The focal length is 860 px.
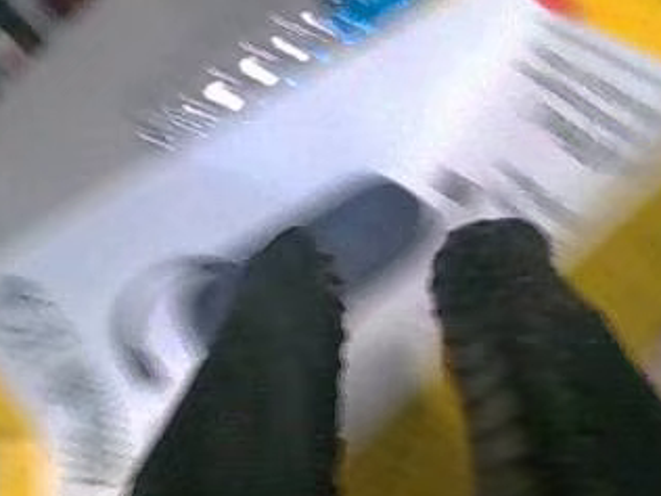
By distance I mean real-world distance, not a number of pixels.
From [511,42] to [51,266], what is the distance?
0.109m

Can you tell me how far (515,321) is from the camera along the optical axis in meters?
0.079

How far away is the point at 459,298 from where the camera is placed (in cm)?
8.6

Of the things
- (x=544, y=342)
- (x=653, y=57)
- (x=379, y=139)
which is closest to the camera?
(x=544, y=342)

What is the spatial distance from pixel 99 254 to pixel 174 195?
21 mm

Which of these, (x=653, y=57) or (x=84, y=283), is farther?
(x=84, y=283)

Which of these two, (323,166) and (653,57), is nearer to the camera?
(653,57)

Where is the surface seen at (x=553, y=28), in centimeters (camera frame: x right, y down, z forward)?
(4.2, -4.2, 15.9)

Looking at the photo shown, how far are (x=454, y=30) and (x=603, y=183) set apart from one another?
70 millimetres

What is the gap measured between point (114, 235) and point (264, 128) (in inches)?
1.61

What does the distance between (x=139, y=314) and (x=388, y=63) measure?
78mm

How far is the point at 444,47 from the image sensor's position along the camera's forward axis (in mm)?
183

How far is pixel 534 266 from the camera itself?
0.293ft

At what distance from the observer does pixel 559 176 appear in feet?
0.441

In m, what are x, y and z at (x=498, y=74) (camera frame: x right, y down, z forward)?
(0.033, -0.034, 0.165)

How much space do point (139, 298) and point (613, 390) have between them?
0.132 m

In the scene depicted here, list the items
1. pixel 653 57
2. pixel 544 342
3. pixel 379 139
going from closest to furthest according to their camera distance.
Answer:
pixel 544 342 → pixel 653 57 → pixel 379 139

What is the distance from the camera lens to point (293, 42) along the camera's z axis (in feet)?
0.714

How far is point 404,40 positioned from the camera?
18.7 centimetres

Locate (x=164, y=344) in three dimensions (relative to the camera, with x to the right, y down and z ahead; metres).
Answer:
(-0.036, 0.021, 0.183)

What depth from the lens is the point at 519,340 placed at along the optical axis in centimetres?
7.6

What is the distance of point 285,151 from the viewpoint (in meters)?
0.187
